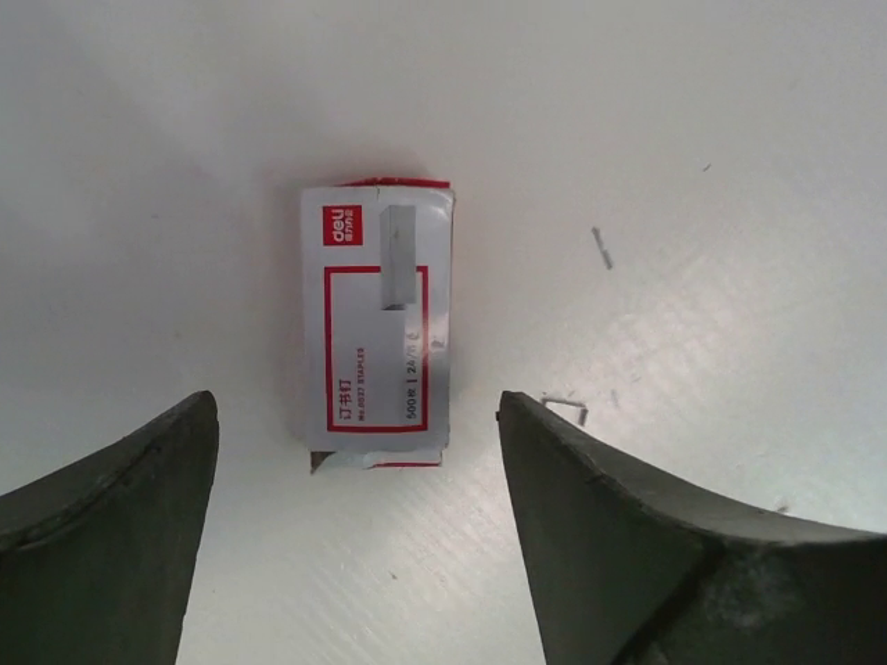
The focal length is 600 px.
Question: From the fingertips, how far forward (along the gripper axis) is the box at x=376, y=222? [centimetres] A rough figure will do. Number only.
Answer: 4

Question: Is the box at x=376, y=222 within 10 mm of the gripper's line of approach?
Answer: Nope.

